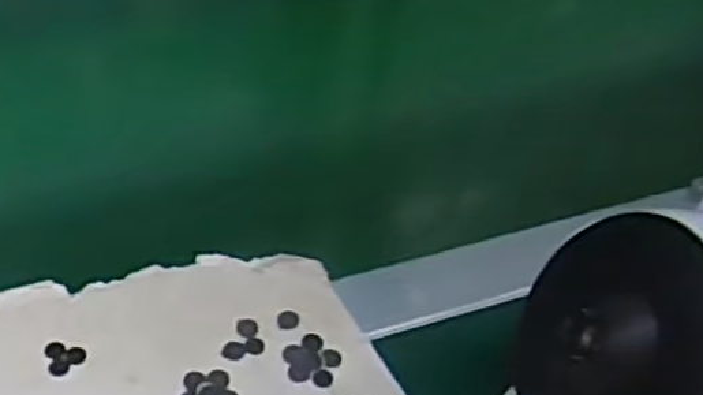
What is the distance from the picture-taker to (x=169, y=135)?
1340mm

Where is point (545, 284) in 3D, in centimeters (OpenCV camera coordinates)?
(7.7, 3.6, 41.1)

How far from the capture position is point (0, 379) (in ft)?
1.33

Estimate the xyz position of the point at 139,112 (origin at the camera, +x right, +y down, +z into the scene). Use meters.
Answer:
(-0.307, -0.123, 1.373)

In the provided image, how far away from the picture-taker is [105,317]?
44.2 centimetres

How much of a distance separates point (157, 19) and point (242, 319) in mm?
982

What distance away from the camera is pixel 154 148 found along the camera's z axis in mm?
1329

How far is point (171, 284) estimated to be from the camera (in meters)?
0.46

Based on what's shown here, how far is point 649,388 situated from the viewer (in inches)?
14.13

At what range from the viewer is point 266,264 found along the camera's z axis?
483 millimetres

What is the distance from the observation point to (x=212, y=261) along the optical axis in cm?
47.9

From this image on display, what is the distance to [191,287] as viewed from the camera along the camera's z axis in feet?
1.52

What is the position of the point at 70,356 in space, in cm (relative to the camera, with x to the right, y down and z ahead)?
(-12.8, 7.2, 42.3)
